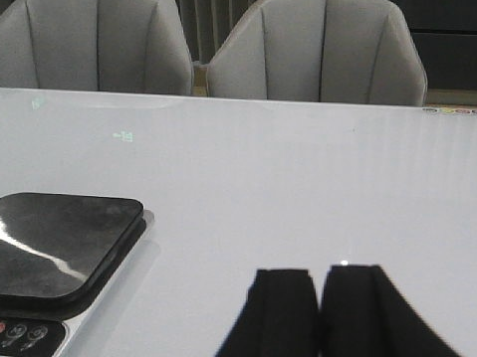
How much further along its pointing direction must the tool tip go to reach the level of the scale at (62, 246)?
Approximately 0.242 m.

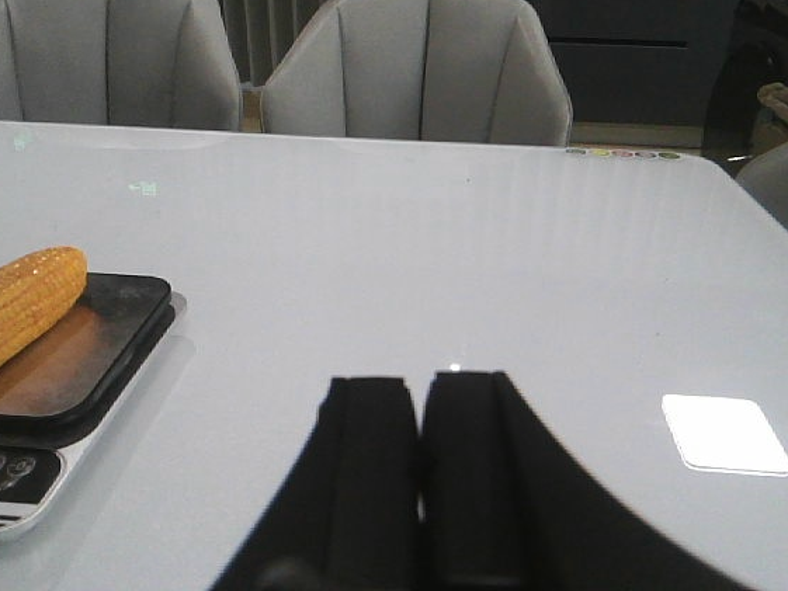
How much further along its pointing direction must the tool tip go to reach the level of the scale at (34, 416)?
Approximately 0.183 m.

